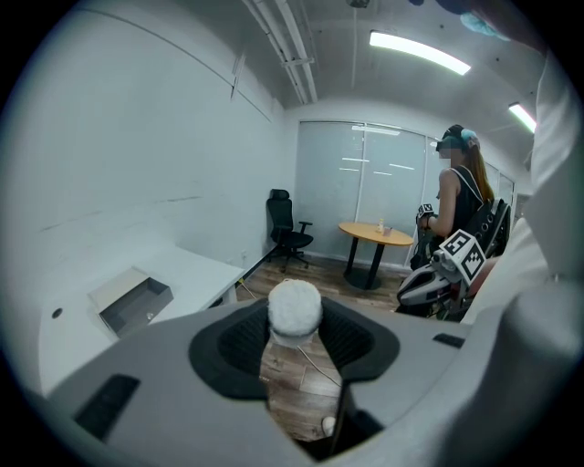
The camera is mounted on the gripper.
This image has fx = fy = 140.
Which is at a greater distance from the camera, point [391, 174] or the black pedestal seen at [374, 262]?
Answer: point [391, 174]
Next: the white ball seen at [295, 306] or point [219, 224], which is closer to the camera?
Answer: white ball seen at [295, 306]
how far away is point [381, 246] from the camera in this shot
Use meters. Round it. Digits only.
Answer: 1.5
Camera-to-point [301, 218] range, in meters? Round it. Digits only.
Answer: 2.4
